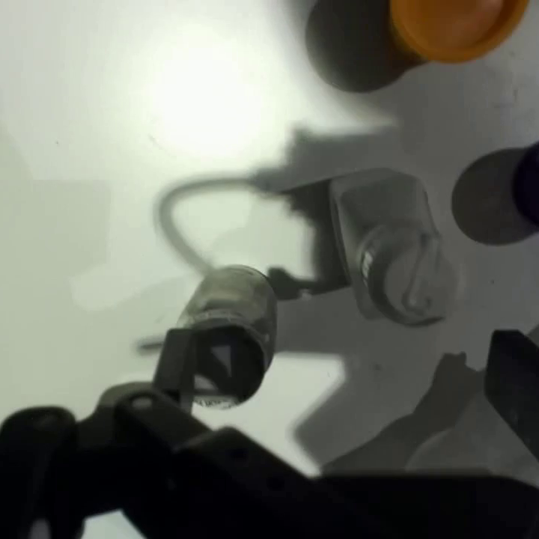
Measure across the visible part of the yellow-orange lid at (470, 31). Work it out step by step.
Real span ~ 4.4 cm
Edge pixels: (394, 31), (512, 31)
Span in the image = 512 - 394 = 118 px
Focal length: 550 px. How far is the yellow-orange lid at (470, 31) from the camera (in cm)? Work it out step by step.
Distance from the camera = focal length * real span / span in the image = 550 * 4.4 / 118 = 20.5 cm
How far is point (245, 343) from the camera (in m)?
0.217
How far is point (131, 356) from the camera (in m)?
0.321
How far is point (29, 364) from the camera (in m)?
0.329
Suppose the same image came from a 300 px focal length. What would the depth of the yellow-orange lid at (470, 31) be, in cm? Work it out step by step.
Distance from the camera = focal length * real span / span in the image = 300 * 4.4 / 118 = 11.2 cm
